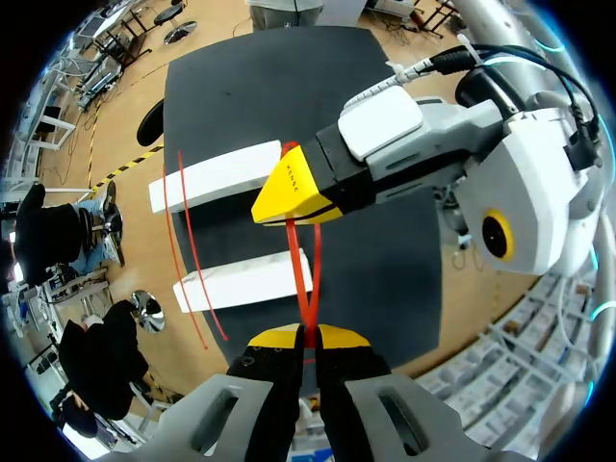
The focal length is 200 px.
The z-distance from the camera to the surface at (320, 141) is 8 centimetres.
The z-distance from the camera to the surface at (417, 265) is 51 centimetres.
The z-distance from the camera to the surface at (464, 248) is 141 centimetres.
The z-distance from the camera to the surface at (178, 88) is 37 centimetres.
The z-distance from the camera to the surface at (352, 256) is 49 centimetres.
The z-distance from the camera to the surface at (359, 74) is 43 centimetres.
